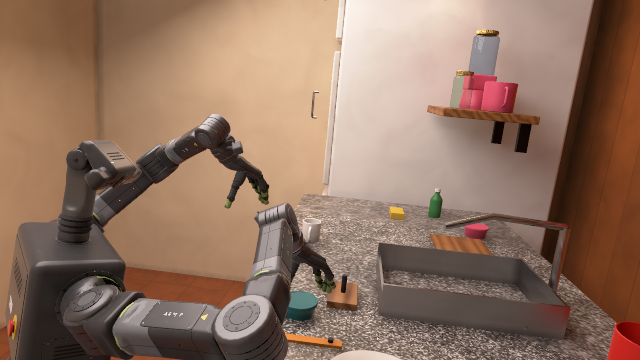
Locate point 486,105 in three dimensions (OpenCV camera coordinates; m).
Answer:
(0.809, -0.362, 2.020)

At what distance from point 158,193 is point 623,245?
3012 millimetres

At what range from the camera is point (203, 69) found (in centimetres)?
296.0

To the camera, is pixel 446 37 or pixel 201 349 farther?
pixel 446 37

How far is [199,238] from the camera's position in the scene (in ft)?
10.574

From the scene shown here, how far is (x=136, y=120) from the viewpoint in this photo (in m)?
3.085

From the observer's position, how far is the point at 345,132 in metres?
2.569

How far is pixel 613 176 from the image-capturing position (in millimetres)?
2336

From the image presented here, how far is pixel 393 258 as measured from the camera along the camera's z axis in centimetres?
153.8

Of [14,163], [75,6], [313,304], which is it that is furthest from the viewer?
[75,6]

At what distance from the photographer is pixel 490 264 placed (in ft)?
4.939

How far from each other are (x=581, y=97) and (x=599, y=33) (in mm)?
401

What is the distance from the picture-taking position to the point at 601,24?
103.22 inches

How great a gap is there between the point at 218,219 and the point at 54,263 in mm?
2413

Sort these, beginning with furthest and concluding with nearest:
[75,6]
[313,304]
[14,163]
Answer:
[75,6] > [14,163] > [313,304]

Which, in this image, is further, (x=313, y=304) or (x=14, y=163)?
(x=14, y=163)

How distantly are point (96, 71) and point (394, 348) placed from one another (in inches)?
115.58

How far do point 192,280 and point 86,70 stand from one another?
5.572ft

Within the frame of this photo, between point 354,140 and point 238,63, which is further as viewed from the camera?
point 238,63

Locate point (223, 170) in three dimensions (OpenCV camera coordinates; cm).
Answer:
(-71.8, -7.1, 309.4)

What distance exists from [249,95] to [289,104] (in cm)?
29.4

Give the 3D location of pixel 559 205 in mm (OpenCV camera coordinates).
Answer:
(1670, 178, 2899)

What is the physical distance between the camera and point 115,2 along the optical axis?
9.609ft
